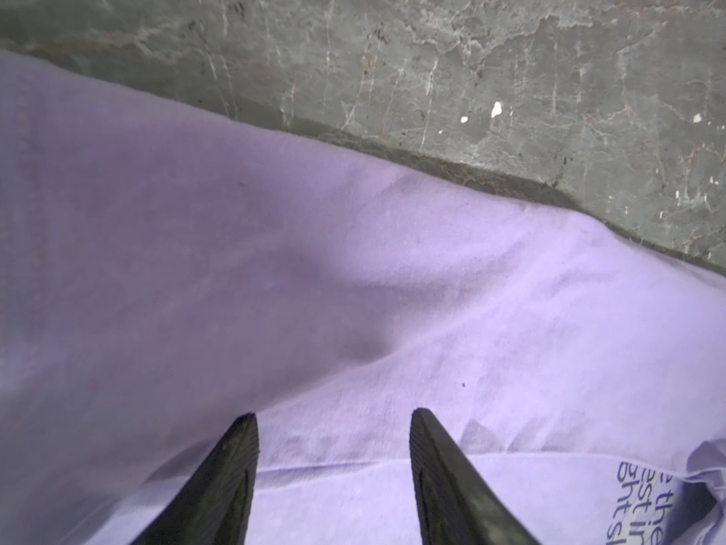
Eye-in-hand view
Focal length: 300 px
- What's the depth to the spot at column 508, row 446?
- Approximately 15.5 cm.
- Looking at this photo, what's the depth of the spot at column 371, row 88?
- Around 10.7 cm.
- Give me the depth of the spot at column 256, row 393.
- 10.2 cm, roughly.
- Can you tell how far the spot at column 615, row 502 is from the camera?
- 20.5 cm or so.
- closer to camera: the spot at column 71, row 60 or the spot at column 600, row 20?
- Going with the spot at column 71, row 60.
